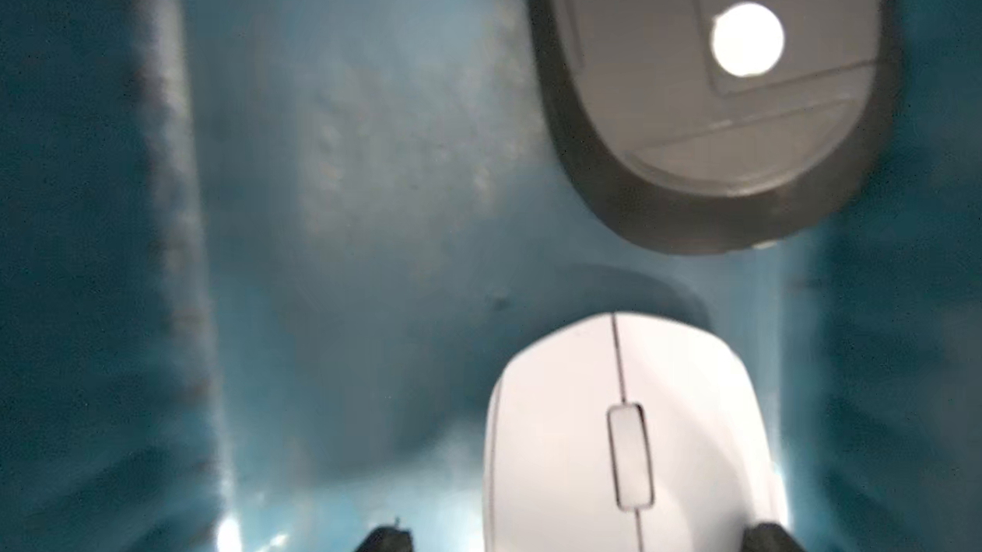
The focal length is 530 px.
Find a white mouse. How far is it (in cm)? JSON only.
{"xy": [628, 452], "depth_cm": 9.3}
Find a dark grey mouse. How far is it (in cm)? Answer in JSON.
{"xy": [711, 33], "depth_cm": 8.0}
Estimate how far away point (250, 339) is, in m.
0.114
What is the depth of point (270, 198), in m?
0.111
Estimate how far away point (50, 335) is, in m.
0.092
